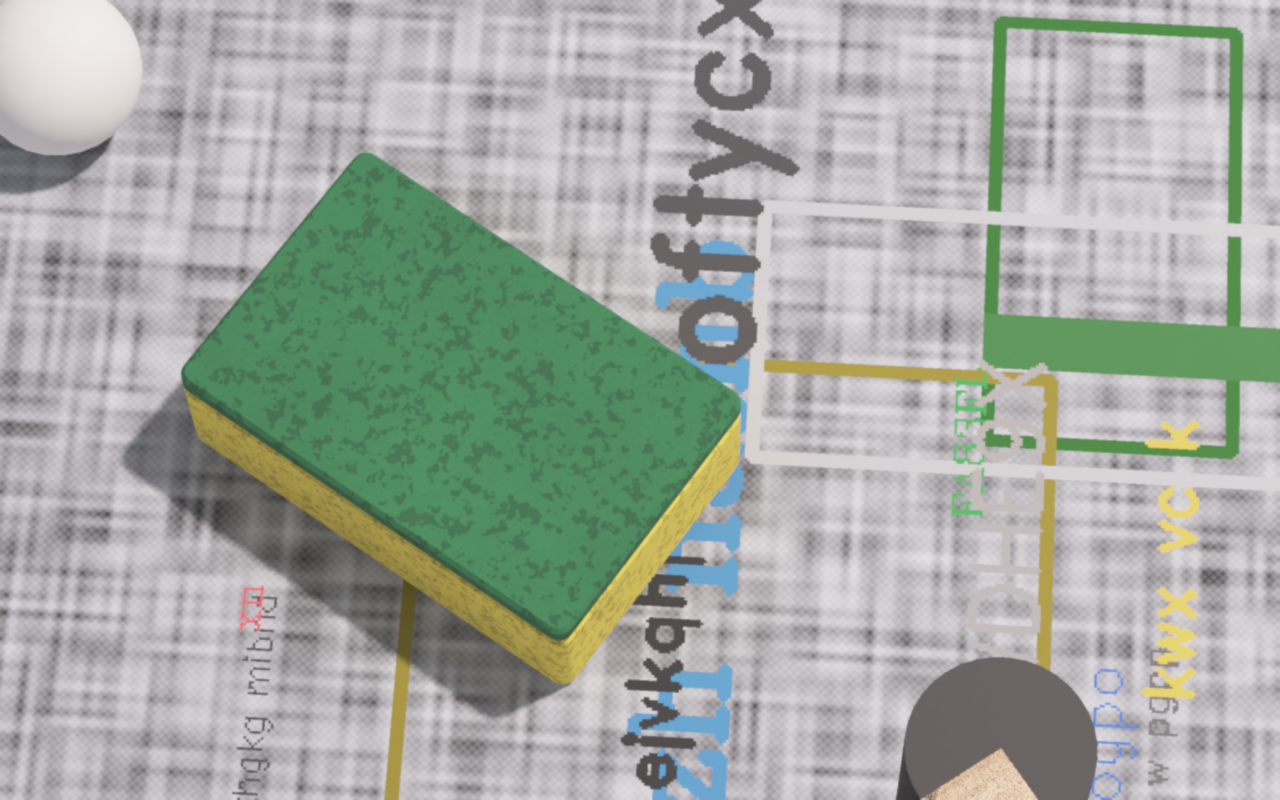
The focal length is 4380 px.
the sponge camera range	968 millimetres.
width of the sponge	76 millimetres.
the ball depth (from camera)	1001 millimetres.
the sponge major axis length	112 millimetres.
